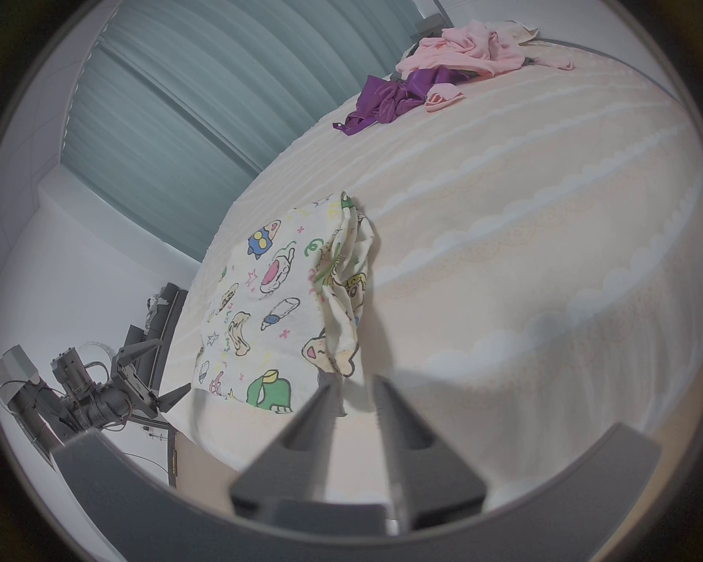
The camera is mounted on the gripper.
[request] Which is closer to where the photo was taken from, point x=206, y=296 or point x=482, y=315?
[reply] point x=482, y=315
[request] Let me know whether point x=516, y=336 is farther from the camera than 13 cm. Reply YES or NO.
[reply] NO
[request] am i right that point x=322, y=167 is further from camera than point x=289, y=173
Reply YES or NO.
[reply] NO
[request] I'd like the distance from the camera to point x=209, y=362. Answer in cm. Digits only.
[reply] 17.9
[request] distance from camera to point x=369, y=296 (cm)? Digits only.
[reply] 14.3
